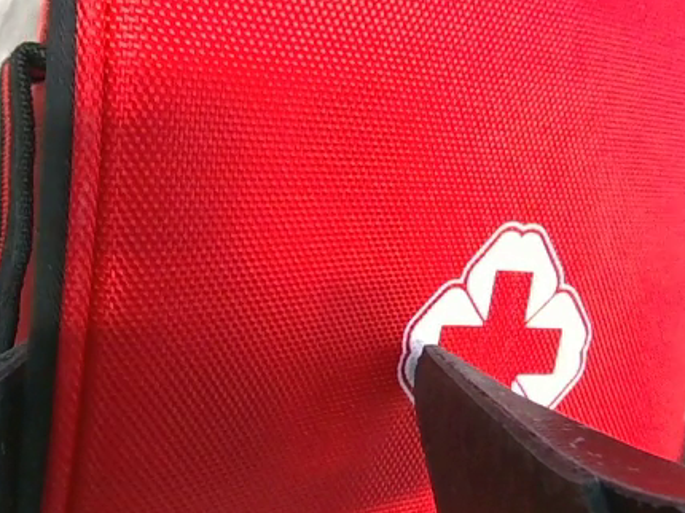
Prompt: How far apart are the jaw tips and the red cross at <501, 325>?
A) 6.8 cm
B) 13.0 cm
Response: A

